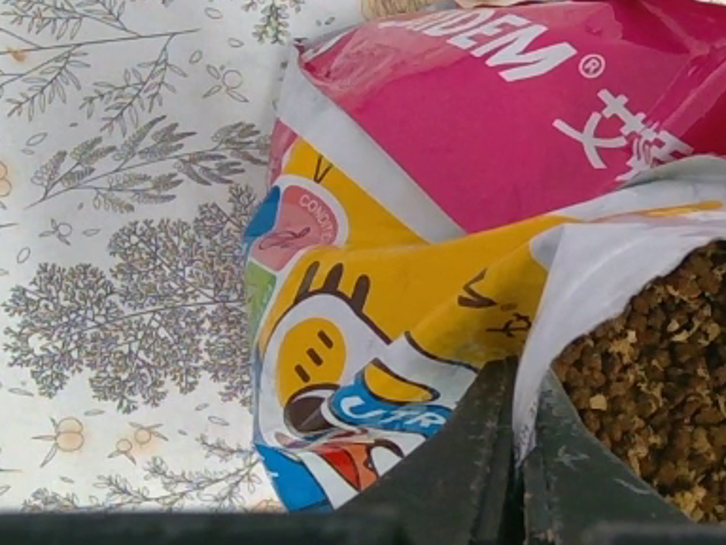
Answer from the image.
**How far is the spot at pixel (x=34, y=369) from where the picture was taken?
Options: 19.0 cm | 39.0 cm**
39.0 cm

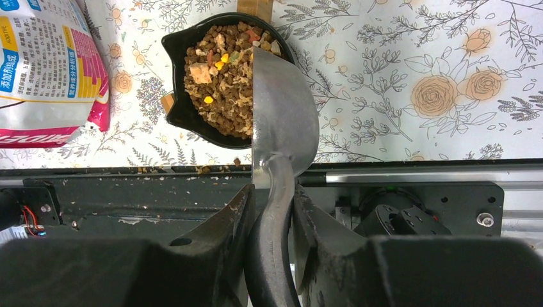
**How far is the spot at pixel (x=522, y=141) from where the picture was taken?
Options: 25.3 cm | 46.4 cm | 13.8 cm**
25.3 cm

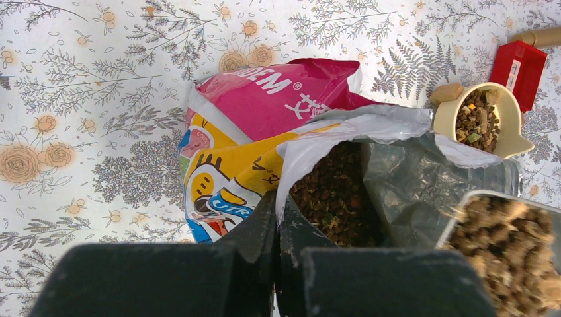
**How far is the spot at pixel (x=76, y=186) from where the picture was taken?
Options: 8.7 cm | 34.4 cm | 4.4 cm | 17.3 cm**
34.4 cm

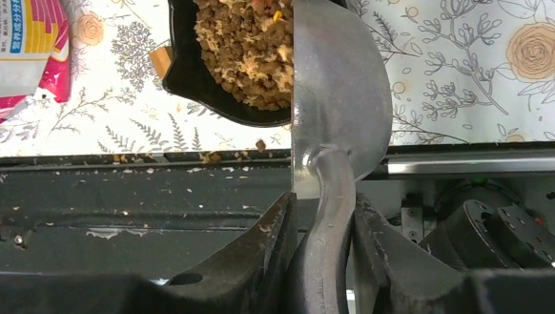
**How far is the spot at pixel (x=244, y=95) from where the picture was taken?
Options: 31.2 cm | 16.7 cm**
31.2 cm

